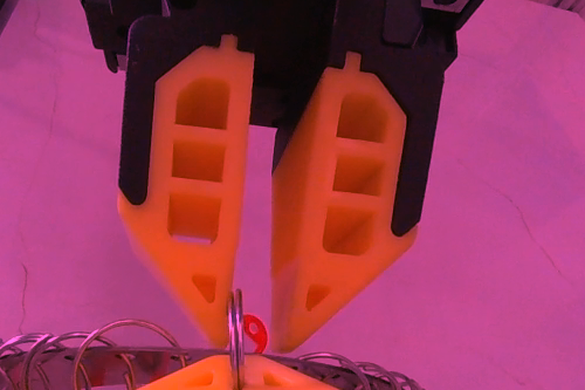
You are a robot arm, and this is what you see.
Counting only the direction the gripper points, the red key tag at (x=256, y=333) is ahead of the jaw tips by 12.1 centimetres.
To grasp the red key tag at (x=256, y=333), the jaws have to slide right.
